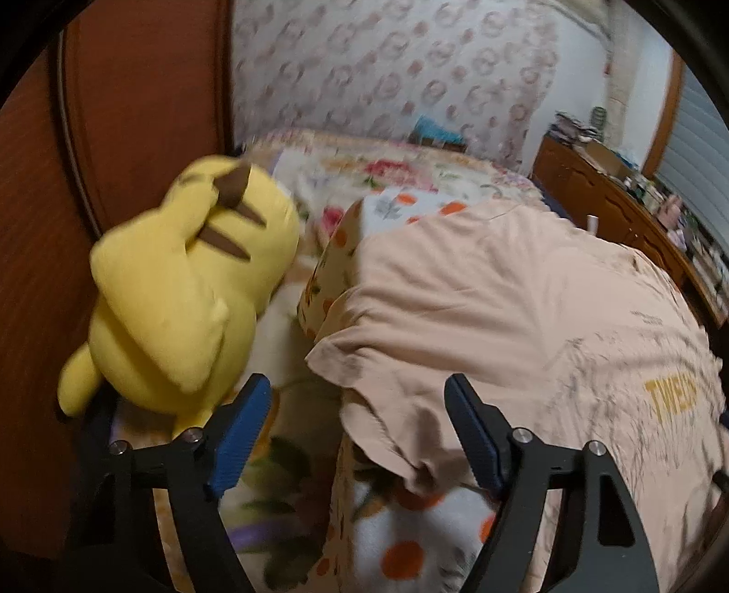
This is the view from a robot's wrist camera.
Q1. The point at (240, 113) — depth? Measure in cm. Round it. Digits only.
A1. 145

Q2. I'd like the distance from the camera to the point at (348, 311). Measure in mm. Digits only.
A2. 162

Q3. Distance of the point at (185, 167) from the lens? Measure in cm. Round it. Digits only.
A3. 63

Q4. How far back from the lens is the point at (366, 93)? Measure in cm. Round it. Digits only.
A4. 145

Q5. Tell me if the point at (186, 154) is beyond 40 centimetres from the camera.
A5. yep

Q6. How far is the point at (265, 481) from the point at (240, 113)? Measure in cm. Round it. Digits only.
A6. 196

